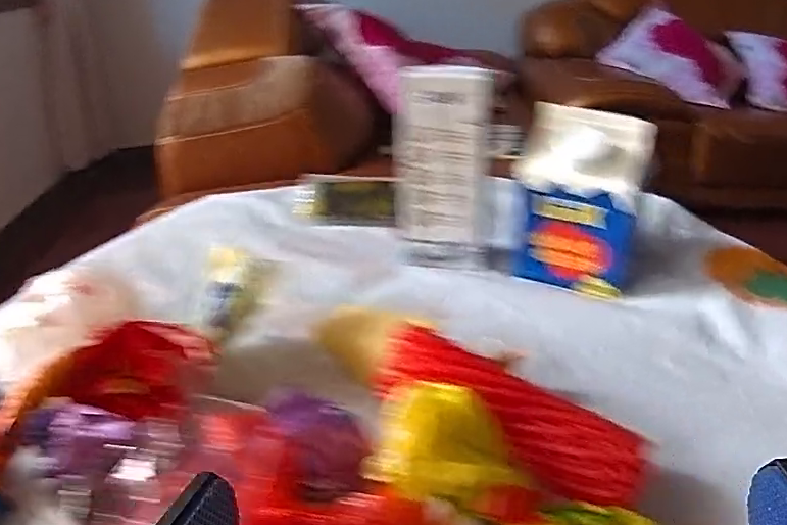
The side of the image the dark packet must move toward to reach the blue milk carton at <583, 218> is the right.
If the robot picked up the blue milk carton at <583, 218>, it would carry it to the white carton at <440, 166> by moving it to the left in the frame.
